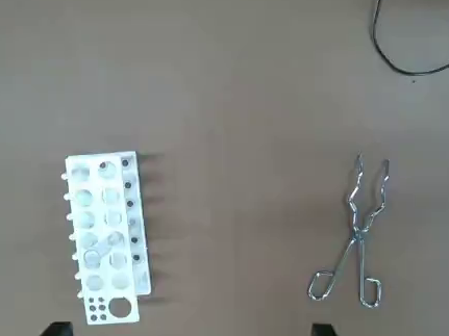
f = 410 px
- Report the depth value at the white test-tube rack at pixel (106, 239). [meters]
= 0.518
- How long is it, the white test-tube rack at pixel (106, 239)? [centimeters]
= 22.3
